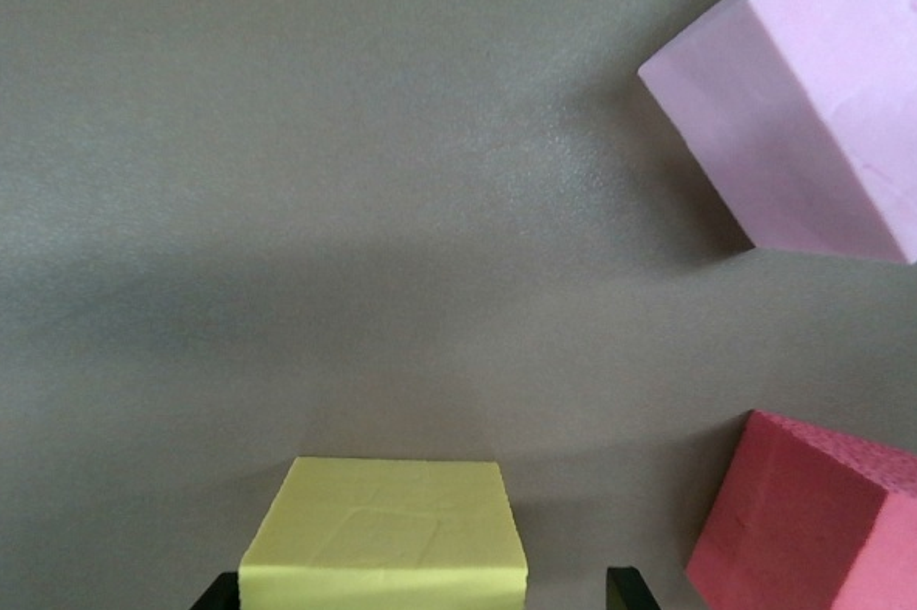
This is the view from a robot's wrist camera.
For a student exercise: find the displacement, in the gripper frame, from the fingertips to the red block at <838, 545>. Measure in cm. Right by 10.0 cm, up by 1.7 cm, back by 1.9 cm.
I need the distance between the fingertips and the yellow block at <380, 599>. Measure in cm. 3.9 cm.
